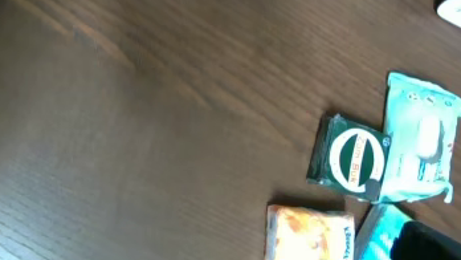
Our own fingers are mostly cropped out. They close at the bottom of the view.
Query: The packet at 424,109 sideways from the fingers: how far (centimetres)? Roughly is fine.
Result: right: 23 centimetres
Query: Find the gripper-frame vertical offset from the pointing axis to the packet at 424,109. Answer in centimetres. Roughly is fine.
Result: down: 12 centimetres
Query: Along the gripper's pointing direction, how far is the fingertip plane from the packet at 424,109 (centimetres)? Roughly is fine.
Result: roughly 29 centimetres
